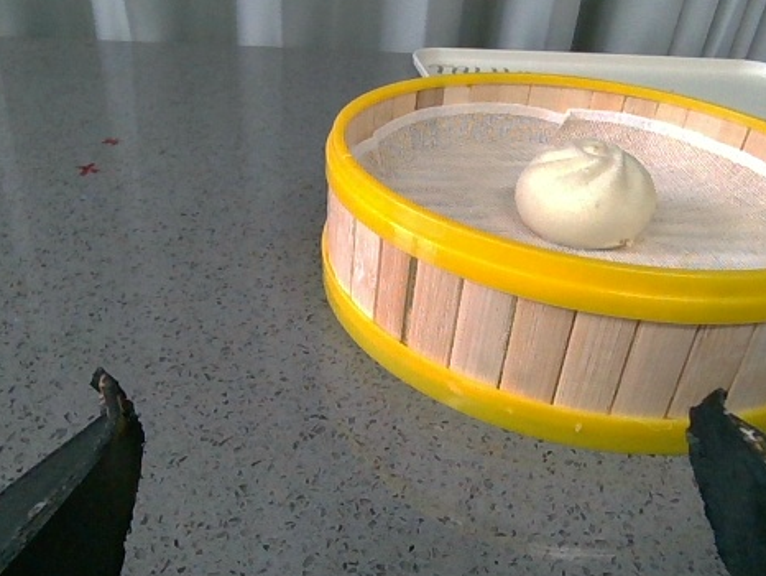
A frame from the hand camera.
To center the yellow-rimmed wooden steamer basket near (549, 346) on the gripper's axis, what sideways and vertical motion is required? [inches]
Shift 2.0 inches right and 1.9 inches down.

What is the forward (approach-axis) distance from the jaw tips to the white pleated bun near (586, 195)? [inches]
6.5 inches in the pointing direction.

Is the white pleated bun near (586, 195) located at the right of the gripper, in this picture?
Yep.

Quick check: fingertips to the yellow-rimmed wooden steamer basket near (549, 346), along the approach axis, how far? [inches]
3.4 inches or so.

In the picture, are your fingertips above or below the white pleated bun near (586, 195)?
In the picture, the fingertips are below the white pleated bun near (586, 195).

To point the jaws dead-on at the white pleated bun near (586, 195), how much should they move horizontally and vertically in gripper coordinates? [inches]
Shift 3.3 inches right and 1.3 inches down.

